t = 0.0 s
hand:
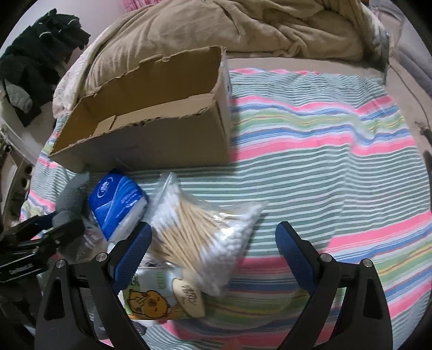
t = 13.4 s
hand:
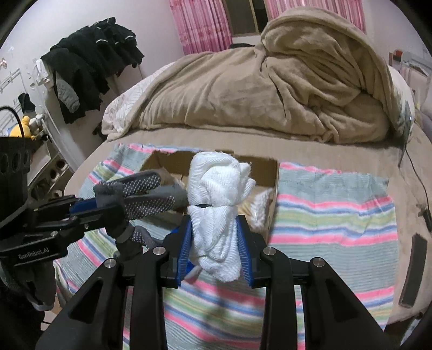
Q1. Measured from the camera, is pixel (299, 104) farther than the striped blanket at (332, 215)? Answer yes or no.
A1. Yes.

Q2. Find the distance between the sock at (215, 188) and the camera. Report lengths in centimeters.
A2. About 10.8 cm.

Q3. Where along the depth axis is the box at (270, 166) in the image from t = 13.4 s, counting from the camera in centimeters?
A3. About 25.9 cm.

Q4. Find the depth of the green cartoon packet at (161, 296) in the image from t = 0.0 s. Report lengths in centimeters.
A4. About 9.7 cm.

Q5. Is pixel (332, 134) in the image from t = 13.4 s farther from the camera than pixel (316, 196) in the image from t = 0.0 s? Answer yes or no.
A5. Yes.

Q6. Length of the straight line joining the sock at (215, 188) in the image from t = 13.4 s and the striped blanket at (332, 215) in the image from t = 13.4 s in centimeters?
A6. About 24.4 cm.

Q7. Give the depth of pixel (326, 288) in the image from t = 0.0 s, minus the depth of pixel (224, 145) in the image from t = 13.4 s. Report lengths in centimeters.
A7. -42.3 cm.

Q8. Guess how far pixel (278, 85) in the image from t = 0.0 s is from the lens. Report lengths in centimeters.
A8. About 19.7 cm.

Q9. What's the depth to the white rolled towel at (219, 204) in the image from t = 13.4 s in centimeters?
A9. About 10.6 cm.

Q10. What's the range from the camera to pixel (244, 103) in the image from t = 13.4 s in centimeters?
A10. About 43.4 cm.

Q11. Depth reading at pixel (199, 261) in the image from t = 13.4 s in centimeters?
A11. About 10.2 cm.

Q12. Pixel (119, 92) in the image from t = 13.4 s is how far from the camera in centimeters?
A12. About 141.3 cm.

